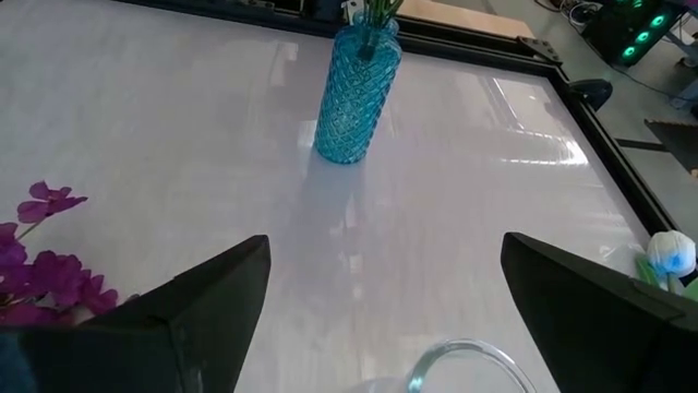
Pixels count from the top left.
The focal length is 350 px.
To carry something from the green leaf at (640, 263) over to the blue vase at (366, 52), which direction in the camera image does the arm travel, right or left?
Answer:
Left
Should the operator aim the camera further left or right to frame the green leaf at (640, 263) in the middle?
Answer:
Right
